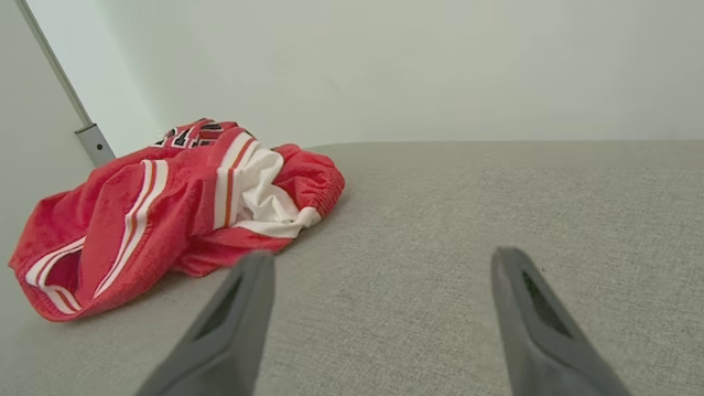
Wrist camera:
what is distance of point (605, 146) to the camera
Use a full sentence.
In camera coordinates, point (605, 146) has a depth of 39.3 cm.

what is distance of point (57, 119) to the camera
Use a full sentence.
In camera coordinates, point (57, 119) has a depth of 112.1 cm.

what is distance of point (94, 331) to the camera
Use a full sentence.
In camera coordinates, point (94, 331) has a depth of 41.6 cm.

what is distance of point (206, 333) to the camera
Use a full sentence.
In camera coordinates, point (206, 333) has a depth of 8.9 cm.

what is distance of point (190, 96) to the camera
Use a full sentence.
In camera coordinates, point (190, 96) has a depth of 110.2 cm.

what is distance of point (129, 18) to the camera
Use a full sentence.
In camera coordinates, point (129, 18) has a depth of 111.0 cm.

